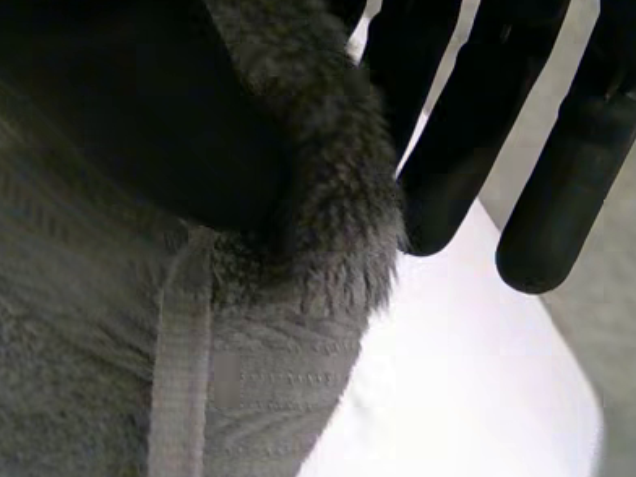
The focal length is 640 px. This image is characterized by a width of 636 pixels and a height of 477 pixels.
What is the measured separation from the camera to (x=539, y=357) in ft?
2.088

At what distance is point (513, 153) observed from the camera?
2.253 feet

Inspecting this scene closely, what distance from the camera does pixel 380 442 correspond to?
386 millimetres

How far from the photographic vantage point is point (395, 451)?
0.391 m

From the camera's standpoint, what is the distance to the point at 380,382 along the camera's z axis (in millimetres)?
415

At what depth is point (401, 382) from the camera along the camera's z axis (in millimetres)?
432

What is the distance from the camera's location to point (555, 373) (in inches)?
25.69

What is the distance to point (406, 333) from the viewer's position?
1.524ft

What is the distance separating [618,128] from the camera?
0.120m
